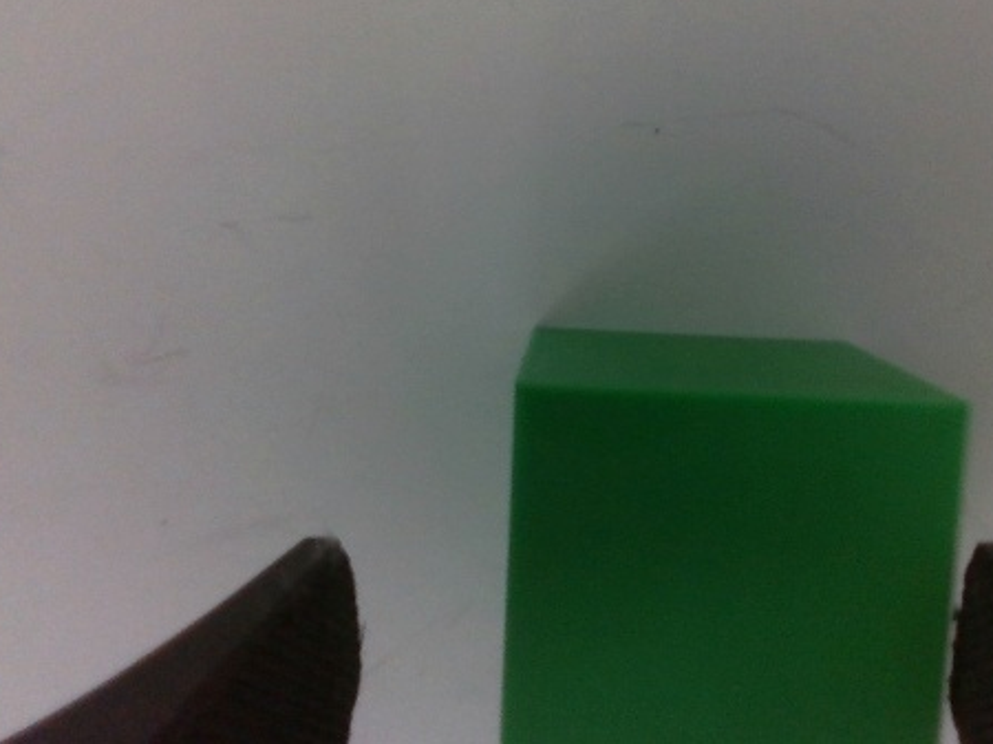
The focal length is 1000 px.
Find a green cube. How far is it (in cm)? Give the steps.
Position in the image: (735, 535)
Opposite edges: (511, 520), (959, 535)
Span in pixels = √((959 − 511)² + (535 − 520)²) = 448 px
Real span ≈ 5.4 cm
Distance = focal length × real span / span in pixels = 1000 × 5.4 / 448 = 12.1 cm
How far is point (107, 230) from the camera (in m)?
0.163
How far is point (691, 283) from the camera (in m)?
0.162
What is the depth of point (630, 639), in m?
0.114
